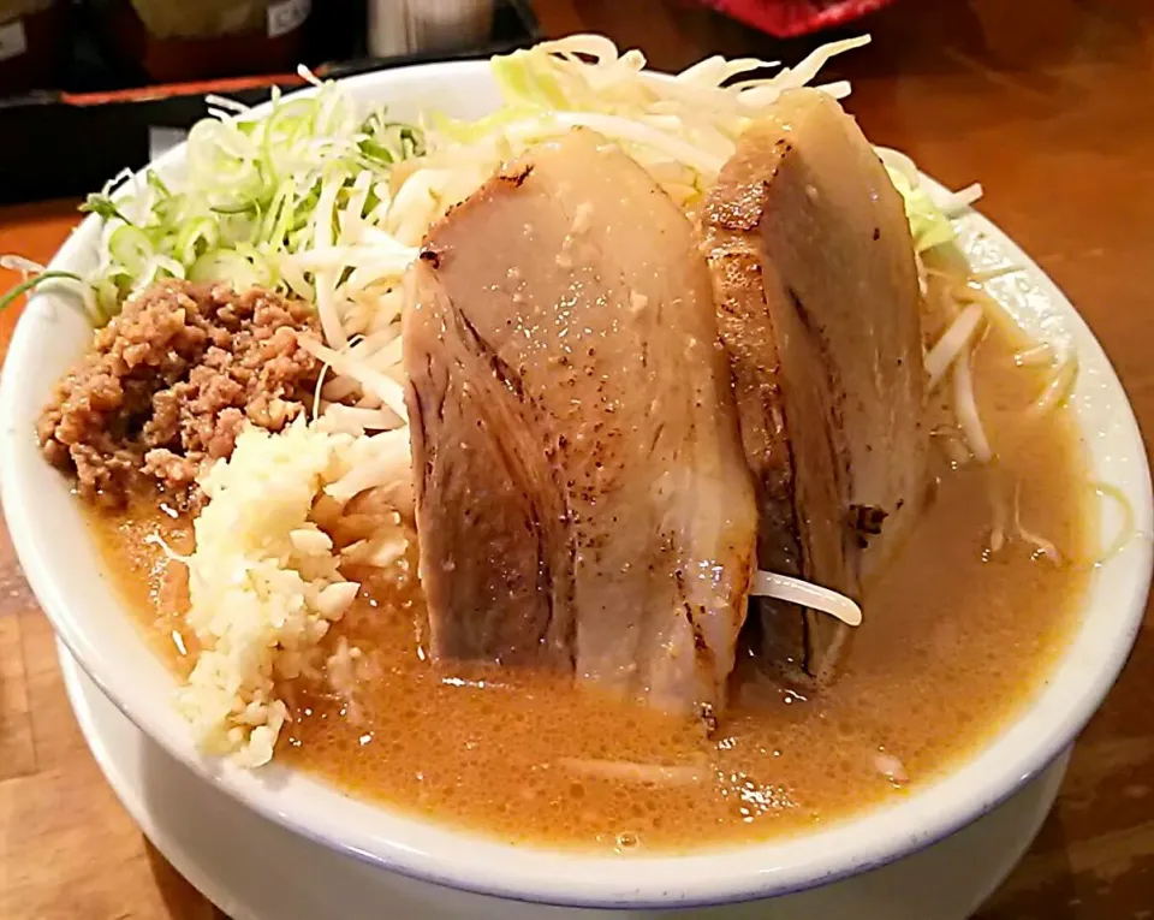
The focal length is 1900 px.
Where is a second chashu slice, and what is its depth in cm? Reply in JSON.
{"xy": [818, 354], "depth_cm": 33.4}
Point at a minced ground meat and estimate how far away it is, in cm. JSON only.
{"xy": [177, 386], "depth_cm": 36.3}
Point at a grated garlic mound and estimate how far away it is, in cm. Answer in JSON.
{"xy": [272, 576], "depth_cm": 31.9}
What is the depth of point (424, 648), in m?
0.34
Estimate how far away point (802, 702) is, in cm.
32.9
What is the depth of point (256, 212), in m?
0.41
